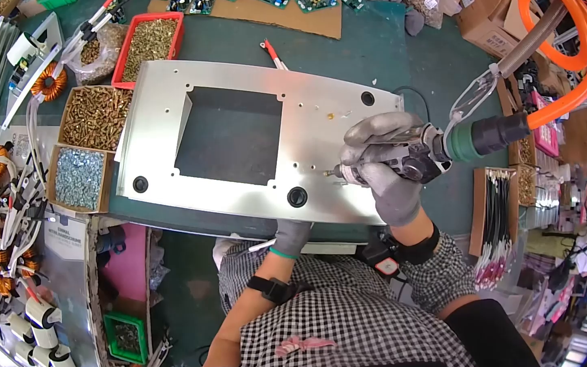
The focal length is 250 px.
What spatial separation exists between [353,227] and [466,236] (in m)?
0.41

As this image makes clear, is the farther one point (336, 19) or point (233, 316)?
point (336, 19)

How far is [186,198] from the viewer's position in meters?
0.34

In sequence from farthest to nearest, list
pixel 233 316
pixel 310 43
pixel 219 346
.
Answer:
1. pixel 310 43
2. pixel 233 316
3. pixel 219 346

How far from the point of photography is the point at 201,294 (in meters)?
1.27

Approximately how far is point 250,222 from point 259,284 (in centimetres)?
15.8

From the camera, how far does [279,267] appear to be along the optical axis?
0.37m

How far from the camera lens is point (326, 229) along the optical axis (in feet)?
1.69

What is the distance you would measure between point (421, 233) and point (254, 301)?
256 millimetres

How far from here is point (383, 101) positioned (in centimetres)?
40.0

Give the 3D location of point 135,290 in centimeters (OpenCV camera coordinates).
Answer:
(-61.7, 45.5, 79.5)

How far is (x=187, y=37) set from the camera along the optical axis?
0.48 m

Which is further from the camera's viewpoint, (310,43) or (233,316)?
(310,43)

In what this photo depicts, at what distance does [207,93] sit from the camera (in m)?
0.48

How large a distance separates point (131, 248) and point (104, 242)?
0.18 meters

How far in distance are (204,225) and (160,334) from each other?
3.405 feet

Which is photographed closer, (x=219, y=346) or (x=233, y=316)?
(x=219, y=346)

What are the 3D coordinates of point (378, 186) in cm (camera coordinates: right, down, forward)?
(7.2, 0.3, 20.3)

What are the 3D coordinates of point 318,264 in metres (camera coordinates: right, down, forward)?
(0.055, 0.167, 0.494)

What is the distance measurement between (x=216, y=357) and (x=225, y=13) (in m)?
0.70

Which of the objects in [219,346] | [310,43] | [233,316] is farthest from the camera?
[310,43]

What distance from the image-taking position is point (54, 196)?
0.39 metres

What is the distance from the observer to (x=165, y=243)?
108.9 centimetres
